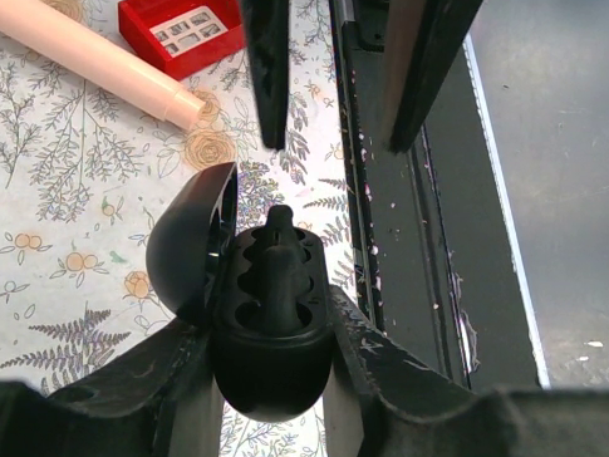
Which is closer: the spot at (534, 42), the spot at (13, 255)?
spot at (13, 255)

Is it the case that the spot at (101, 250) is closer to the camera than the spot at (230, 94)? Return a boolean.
True

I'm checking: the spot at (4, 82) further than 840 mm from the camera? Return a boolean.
False

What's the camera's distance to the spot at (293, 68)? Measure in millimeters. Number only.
463

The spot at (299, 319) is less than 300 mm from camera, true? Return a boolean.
True

